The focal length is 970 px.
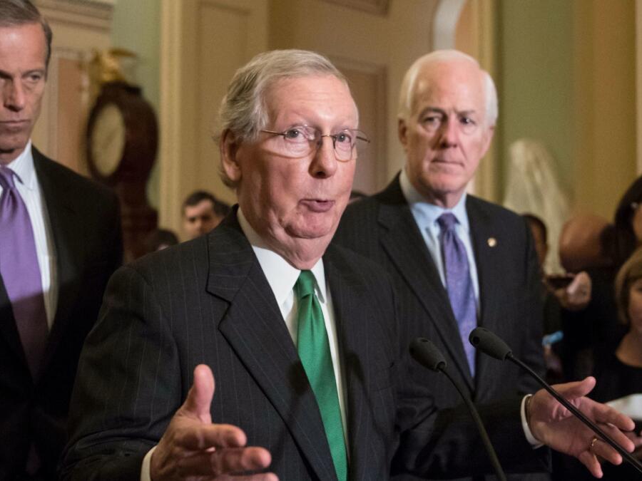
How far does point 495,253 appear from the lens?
2.52 meters

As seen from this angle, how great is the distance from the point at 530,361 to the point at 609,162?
1951 mm

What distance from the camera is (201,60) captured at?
730 centimetres

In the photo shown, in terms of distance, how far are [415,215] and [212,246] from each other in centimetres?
93

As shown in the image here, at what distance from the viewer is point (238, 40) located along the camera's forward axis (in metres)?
7.42

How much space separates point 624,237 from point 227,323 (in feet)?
7.04

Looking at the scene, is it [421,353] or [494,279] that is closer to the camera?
[421,353]

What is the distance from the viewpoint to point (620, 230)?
341 centimetres

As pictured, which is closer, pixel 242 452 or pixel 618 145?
pixel 242 452

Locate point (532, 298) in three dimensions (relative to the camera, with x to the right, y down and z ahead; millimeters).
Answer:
(567, 155, 2579)

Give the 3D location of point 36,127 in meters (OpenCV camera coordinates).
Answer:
(-2.33, -0.93, 7.94)

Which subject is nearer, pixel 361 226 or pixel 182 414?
pixel 182 414

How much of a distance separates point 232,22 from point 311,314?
596cm

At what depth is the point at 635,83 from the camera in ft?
13.4

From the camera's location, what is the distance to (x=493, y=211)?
104 inches

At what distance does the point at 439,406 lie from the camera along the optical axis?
89.0 inches

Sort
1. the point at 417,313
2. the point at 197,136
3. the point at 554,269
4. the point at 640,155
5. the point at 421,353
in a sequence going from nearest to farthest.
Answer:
the point at 421,353 → the point at 417,313 → the point at 640,155 → the point at 554,269 → the point at 197,136

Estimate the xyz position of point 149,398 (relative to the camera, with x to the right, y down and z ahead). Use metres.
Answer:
(-0.27, 0.25, 1.53)

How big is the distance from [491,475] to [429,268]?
0.53m

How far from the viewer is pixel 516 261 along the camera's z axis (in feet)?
8.38

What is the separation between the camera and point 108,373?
156cm

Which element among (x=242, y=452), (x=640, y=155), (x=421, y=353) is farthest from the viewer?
(x=640, y=155)

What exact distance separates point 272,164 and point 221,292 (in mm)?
241
